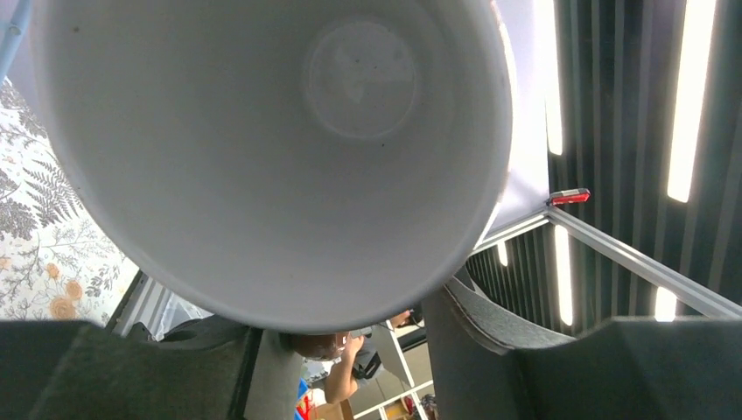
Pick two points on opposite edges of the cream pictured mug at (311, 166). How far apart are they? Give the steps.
True size ≈ 7.8 cm
Edges: (63, 166), (507, 166)
Size in pixels = 507 - 63 = 444 px
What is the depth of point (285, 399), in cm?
10.0
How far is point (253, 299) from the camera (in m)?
0.08
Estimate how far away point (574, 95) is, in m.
2.30
